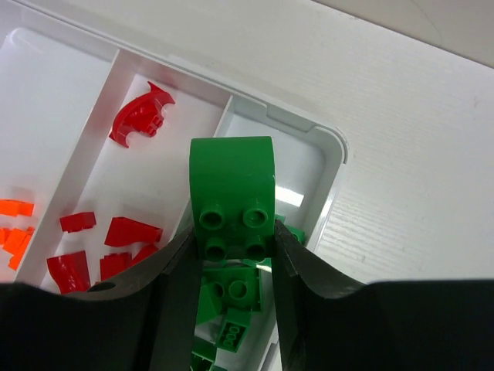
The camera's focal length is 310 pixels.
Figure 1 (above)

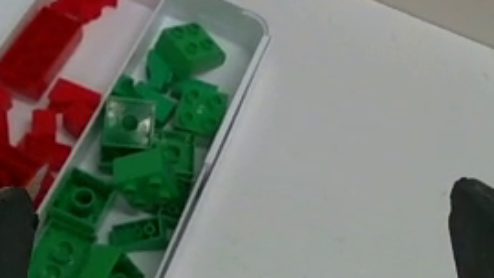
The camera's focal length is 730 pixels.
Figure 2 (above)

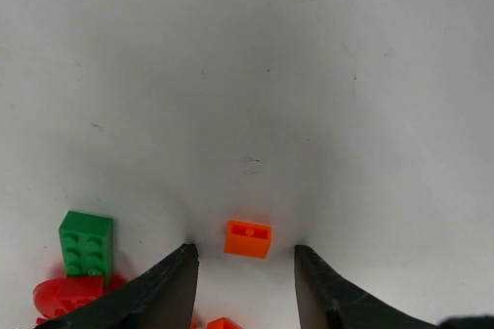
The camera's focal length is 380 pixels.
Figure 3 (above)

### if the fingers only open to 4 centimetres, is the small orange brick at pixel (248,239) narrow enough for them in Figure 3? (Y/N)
Y.

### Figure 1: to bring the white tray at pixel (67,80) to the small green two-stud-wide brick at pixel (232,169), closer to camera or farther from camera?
Closer.

